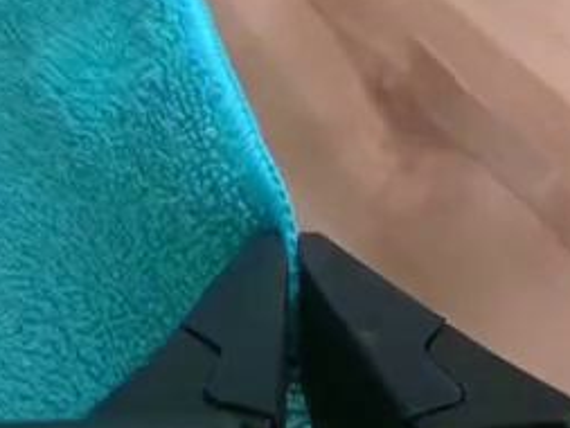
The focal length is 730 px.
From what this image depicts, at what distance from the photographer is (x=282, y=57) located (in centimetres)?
17.6

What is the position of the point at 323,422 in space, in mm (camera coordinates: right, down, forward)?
(4, 25, 92)

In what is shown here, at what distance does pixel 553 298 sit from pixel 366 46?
70mm

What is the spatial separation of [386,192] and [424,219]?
10 mm

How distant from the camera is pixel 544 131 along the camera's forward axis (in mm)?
166

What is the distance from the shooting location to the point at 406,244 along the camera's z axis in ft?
0.542

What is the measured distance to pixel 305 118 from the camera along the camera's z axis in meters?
0.173

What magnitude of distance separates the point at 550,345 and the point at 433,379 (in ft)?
0.333

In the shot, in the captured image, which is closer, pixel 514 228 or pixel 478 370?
pixel 478 370

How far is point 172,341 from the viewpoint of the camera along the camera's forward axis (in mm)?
70

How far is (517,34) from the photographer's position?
0.558ft

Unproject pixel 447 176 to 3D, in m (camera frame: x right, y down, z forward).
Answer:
(0.036, -0.009, 0.167)

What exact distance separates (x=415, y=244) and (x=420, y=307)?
0.275 feet

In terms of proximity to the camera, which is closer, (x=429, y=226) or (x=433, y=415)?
(x=433, y=415)

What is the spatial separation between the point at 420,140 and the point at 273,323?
0.101 meters

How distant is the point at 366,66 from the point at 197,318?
0.110 meters

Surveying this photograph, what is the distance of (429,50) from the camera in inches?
6.77

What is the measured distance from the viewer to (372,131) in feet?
0.558

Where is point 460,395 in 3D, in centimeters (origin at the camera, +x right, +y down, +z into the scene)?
(1.5, 1.5, 6.4)

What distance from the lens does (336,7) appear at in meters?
0.176
